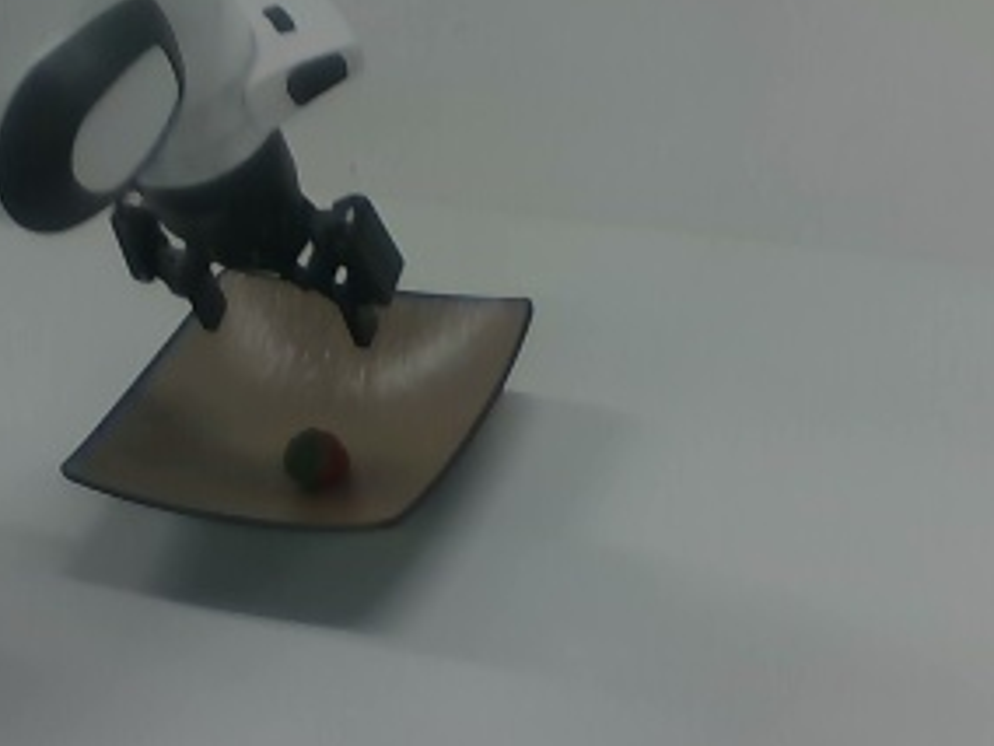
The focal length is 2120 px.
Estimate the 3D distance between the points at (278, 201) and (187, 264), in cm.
8.5
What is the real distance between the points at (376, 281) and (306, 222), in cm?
4.7
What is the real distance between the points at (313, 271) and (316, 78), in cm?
12.1
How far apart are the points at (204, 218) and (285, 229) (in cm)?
5.0
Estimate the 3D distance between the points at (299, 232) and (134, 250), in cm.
10.5
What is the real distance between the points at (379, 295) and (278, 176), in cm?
8.9
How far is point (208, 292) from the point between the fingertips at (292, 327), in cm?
5.0
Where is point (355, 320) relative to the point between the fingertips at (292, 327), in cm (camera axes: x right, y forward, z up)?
3.3, -4.6, 0.4
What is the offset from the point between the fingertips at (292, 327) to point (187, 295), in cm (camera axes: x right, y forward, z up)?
-5.7, -1.2, 1.7
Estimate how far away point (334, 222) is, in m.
1.061
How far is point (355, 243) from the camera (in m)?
1.058
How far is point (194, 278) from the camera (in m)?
1.122
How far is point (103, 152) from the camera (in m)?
0.897
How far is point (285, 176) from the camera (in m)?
1.050
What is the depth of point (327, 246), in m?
1.100
